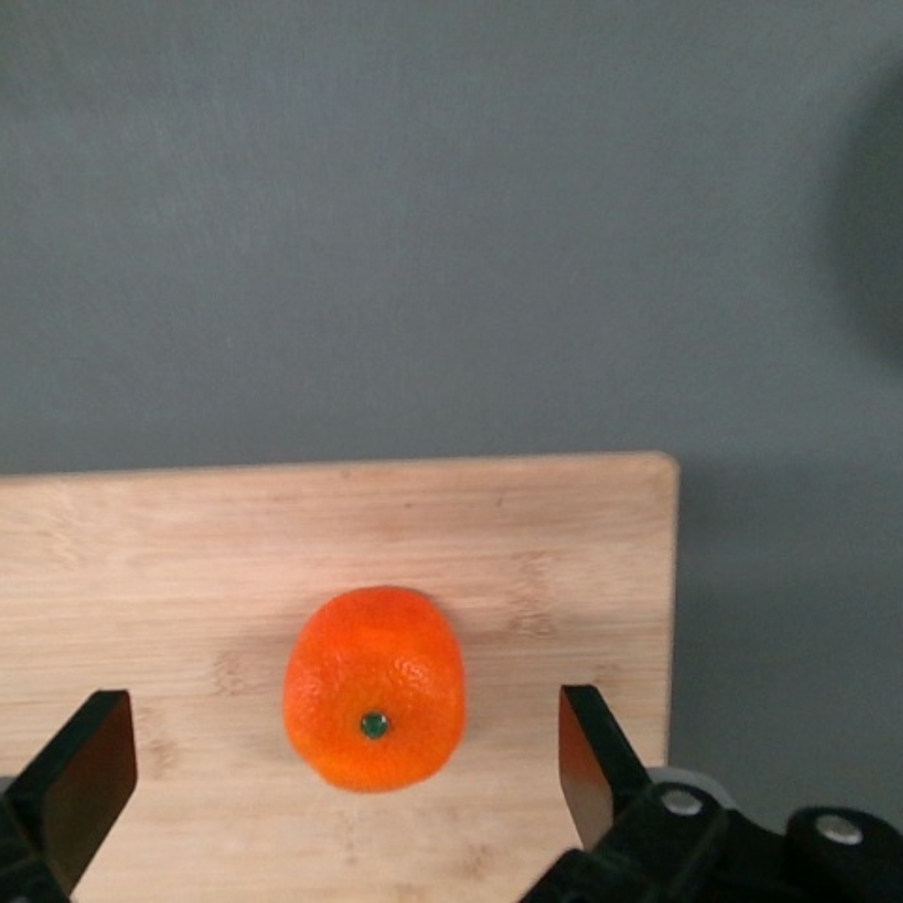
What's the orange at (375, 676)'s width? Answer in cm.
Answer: Close to 6.2 cm.
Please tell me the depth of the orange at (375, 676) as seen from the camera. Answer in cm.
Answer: Looks like 24.5 cm.
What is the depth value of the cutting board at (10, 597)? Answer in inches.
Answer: 11.4 in.
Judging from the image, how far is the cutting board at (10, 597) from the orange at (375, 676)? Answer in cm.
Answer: 15.5 cm
